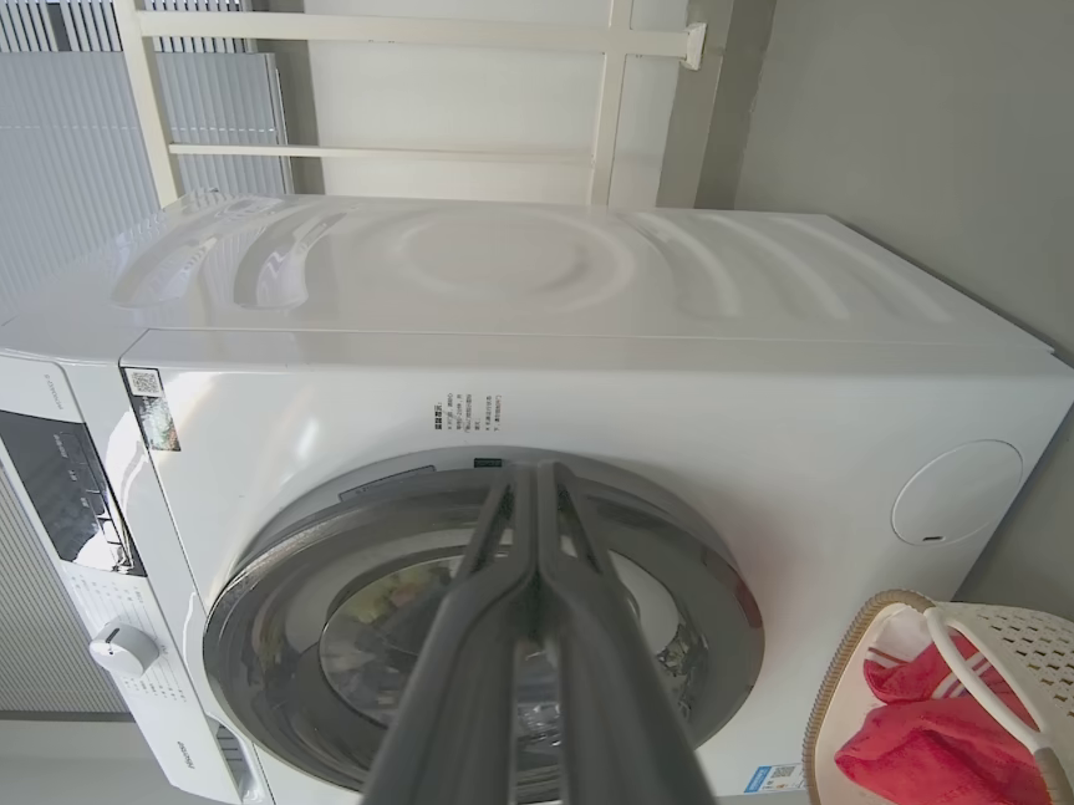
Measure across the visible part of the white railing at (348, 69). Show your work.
True size ≈ 77.2 cm
Endpoints: (127, 69), (624, 69)
Apparent size = 624 - 127 = 497 px
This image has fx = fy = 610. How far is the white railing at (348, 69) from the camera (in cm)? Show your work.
Depth = focal length · true size / apparent size = 610 · 77.2 / 497 = 94.8 cm
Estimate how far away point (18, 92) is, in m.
1.014
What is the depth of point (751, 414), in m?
0.406
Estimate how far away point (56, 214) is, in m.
1.115
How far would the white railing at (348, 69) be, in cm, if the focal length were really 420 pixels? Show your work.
Depth = focal length · true size / apparent size = 420 · 77.2 / 497 = 65.2 cm
